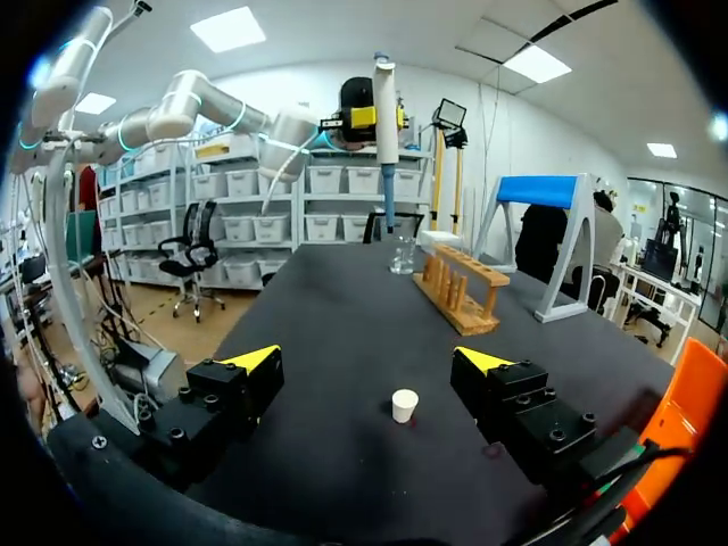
From the lens, the rack at (457,290) is about 35 centimetres away.
Along the camera's viewing axis, the stopper at (404,405) is 17 centimetres out.
Pixel (414,224) appears at a camera distance of 202 centimetres.
Comparing how far pixel (354,223) and pixel (203,96) are from the camera, the nearer is pixel (203,96).
Straight-line distance, the stopper at (404,405) to the rack at (457,290): 22 centimetres.
Looking at pixel (420,304) and pixel (497,107), the one further back is pixel (497,107).
Seen from the camera, pixel (229,145) lies at a depth of 172 centimetres.
